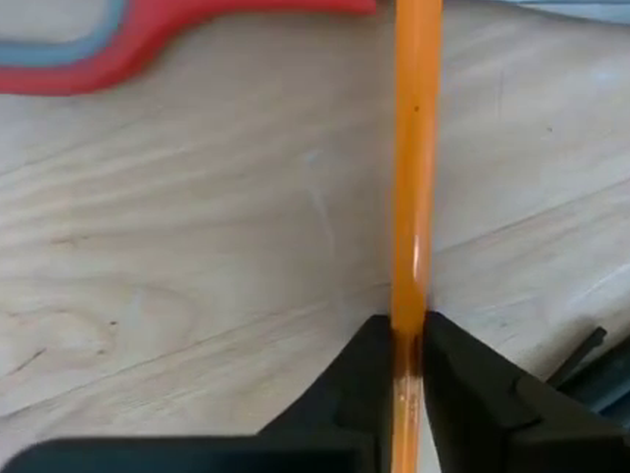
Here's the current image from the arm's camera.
Which one is closer to the lens, the point at [591, 347] or the red-handled scissors @ [103, 35], in this image?
the red-handled scissors @ [103, 35]
How far into the scene is the orange pencil @ [413, 196], counting from the camera? Measure in inches.
approx. 3.4 inches
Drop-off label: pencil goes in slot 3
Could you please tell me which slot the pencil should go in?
The pencil should go in slot 3.
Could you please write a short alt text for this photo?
A long orange pencil-like stick and a red and grey handle are seen over a pale wooden surface.
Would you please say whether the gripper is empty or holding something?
The gripper is holding something between its fingers.
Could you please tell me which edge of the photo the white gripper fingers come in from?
They're black, and come from the bottom.
